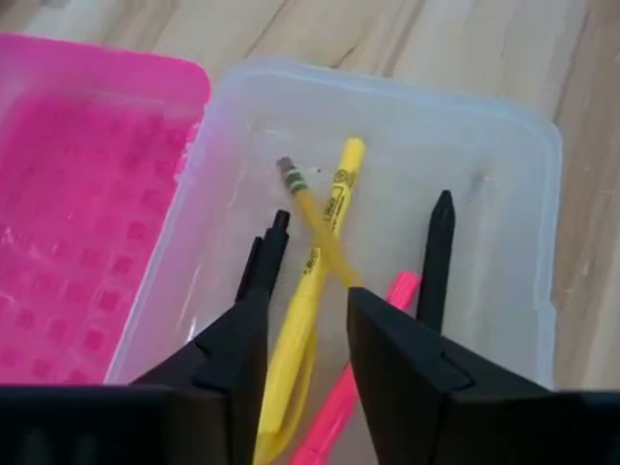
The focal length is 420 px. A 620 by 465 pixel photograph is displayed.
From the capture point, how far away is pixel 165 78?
18.8 centimetres

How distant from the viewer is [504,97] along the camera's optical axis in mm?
207

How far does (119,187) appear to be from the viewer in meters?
0.192

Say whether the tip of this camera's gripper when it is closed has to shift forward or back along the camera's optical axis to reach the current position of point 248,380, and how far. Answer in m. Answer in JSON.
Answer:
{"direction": "back", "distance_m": 0.038}

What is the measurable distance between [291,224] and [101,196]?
0.304 feet

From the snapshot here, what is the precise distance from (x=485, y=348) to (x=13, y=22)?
0.309 meters

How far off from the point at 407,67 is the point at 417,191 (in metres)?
0.071

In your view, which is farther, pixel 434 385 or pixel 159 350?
pixel 159 350

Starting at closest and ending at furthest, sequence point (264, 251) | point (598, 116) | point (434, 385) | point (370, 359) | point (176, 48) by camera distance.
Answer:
point (434, 385) < point (370, 359) < point (264, 251) < point (598, 116) < point (176, 48)

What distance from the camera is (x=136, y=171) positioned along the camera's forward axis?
195 mm

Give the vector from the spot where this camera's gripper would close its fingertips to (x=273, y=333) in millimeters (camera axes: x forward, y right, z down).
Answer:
(53, -14, 20)

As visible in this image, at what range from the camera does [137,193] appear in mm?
191

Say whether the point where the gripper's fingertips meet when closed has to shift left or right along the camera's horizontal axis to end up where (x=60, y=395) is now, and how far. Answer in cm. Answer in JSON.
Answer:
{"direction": "left", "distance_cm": 2.1}

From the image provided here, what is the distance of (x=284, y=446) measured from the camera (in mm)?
145

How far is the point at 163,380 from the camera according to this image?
0.193 feet

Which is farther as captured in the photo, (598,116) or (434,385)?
(598,116)

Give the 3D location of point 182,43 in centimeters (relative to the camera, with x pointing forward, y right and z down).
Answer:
(22.6, -7.1, -10.5)

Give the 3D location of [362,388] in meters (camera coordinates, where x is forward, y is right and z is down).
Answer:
(0.094, 0.011, 0.035)

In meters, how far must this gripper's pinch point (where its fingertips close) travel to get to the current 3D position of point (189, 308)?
0.070

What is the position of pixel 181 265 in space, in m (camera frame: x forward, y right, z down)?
(0.154, -0.049, 0.012)

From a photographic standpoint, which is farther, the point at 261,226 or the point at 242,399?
the point at 261,226

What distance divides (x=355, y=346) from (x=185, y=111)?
157 millimetres

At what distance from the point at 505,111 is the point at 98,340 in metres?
0.184

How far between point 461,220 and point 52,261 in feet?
0.598

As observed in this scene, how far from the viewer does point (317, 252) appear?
0.169m

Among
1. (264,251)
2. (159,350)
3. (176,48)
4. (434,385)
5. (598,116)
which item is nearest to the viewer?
(434,385)

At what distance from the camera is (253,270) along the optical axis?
167 millimetres
